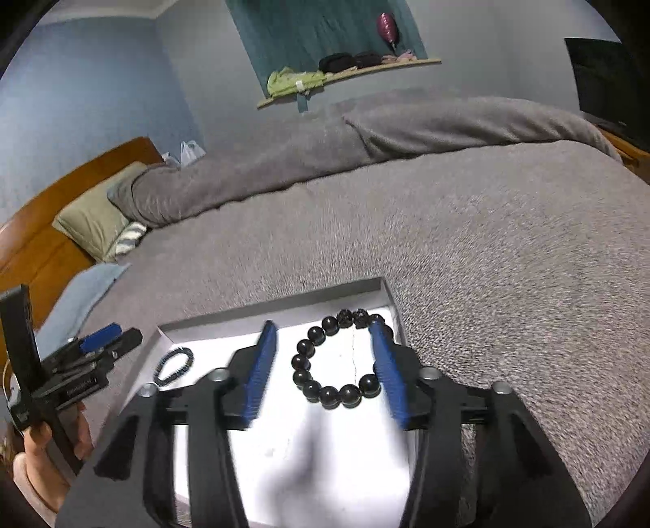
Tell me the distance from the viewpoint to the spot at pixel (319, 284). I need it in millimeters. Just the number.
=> 271
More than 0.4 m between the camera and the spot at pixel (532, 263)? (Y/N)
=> N.
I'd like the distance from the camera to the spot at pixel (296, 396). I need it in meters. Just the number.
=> 0.172
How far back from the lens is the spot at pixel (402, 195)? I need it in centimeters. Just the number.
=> 37.1
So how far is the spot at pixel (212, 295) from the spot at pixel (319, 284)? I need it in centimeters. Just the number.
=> 17.2
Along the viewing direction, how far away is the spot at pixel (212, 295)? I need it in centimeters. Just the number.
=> 33.8
